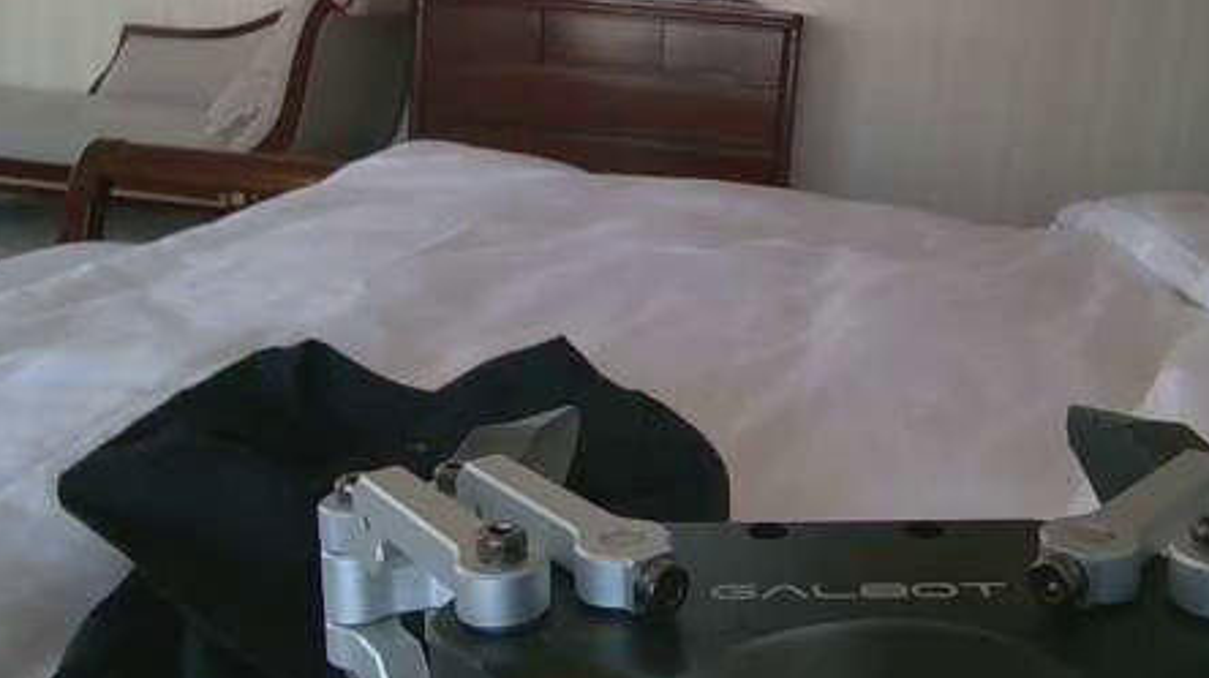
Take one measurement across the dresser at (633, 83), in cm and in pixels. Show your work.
Real size ≈ 110.0 cm
Endpoints: (414, 67), (795, 96)
Size in pixels = √((795 − 414)² + (96 − 67)²) = 382 px
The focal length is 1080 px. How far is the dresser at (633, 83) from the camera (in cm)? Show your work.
Depth = focal length × real size ÷ size in pixels = 1080 × 110.0 ÷ 382 = 311.0 cm
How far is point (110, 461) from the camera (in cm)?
44.1
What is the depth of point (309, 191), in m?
1.320
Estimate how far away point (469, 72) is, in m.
3.094
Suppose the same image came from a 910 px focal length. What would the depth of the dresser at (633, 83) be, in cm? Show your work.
Depth = focal length × real size ÷ size in pixels = 910 × 110.0 ÷ 382 = 262.0 cm
